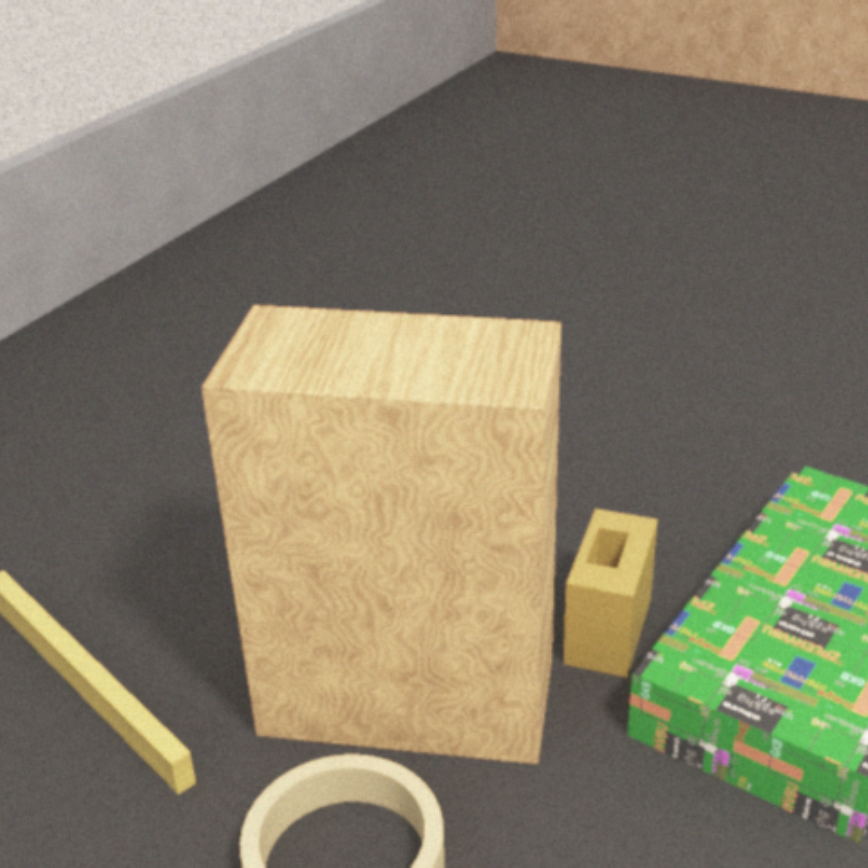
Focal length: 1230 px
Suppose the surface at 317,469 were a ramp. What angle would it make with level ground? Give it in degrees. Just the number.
90
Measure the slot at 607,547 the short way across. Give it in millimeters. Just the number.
18
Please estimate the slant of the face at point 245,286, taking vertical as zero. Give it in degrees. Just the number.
90
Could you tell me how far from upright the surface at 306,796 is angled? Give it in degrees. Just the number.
0
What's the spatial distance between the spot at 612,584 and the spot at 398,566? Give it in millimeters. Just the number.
138
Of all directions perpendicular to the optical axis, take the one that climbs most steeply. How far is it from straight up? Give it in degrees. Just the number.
33
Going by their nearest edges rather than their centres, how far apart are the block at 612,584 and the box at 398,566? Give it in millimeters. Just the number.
7
